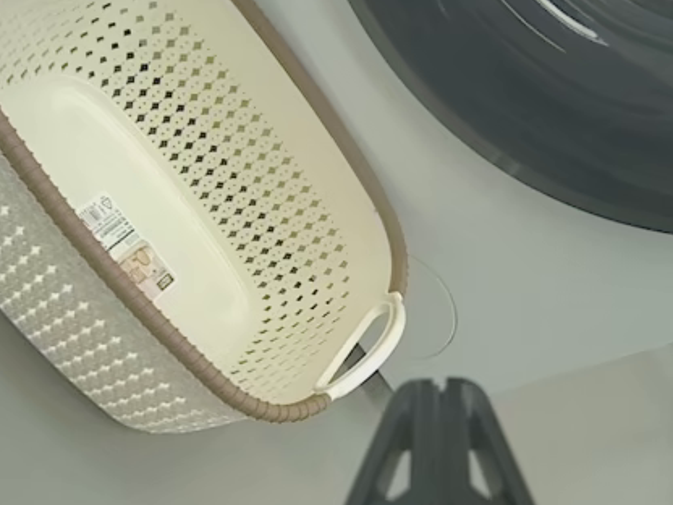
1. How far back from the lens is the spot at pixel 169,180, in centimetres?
The camera is separated from the spot at pixel 169,180 by 60.3 cm.
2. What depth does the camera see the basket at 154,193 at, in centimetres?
Seen from the camera, the basket at 154,193 lies at a depth of 59.4 cm.
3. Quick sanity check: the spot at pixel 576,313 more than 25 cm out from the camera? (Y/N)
Y
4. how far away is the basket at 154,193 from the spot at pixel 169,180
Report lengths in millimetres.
The distance separating the spot at pixel 169,180 and the basket at 154,193 is roughly 17 mm.
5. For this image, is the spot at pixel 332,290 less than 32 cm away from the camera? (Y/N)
N
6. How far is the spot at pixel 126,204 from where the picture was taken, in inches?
From where the picture was taken, the spot at pixel 126,204 is about 22.5 in away.
